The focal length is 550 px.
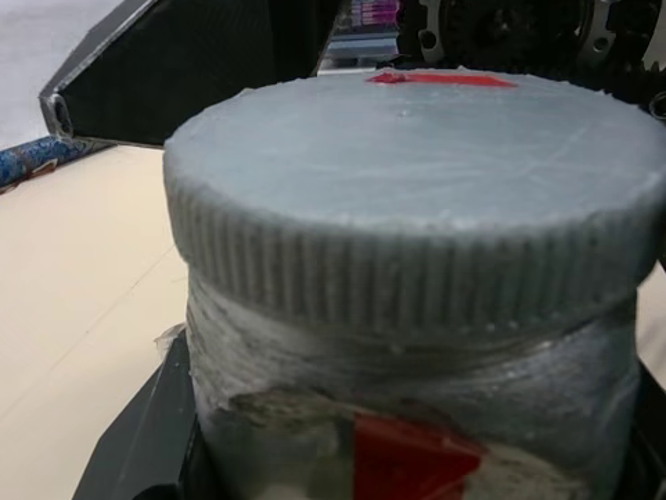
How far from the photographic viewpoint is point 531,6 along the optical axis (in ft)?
0.361

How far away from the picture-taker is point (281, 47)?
0.108 m

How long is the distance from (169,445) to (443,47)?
0.100m

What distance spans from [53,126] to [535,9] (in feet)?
0.301

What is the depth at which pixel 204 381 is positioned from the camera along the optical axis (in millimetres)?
61

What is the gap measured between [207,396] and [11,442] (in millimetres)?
296

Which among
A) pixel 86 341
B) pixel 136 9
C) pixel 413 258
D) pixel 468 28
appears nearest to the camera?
pixel 413 258

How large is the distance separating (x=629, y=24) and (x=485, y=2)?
0.027 meters

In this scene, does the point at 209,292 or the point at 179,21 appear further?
the point at 179,21

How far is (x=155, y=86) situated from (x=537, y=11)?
7.6 centimetres

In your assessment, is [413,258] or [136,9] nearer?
[413,258]

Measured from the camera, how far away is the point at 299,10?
108mm

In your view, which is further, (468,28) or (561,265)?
(468,28)

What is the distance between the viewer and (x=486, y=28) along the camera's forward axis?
0.115 metres

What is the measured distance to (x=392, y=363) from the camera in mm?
55

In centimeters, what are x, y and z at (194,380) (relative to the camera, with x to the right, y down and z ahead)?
(-1.7, 1.6, 6.5)

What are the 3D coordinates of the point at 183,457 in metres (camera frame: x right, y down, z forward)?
(-0.017, 0.023, 0.059)

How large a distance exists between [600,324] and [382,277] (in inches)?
0.97

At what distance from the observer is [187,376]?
70 mm

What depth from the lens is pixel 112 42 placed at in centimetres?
7.4

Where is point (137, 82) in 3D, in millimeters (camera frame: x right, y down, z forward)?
(-28, -24, 78)

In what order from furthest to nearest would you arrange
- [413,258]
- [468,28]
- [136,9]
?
[468,28] > [136,9] > [413,258]

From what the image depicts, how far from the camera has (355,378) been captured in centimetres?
5.5
